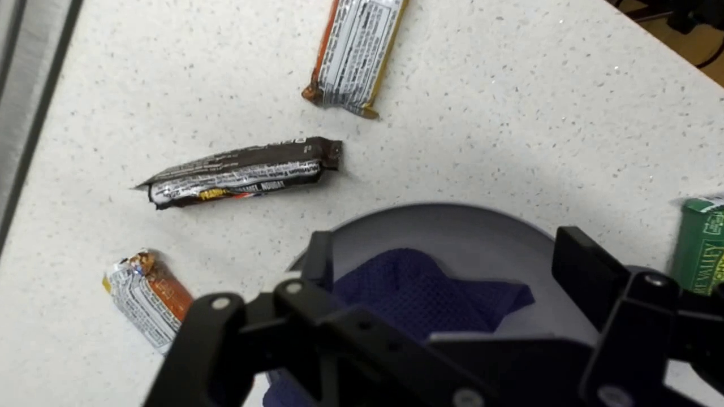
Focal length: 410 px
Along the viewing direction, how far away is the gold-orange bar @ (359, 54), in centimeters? About 23.8 cm from the camera.
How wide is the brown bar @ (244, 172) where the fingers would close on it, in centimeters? Something like 3.1 cm.
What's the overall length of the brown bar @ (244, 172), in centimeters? That's around 13.0 cm.
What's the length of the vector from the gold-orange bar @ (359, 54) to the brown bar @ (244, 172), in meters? Roughly 0.104 m.
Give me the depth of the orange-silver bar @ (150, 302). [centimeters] The depth is 30.2 cm.
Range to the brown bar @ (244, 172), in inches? Close to 10.5 in.
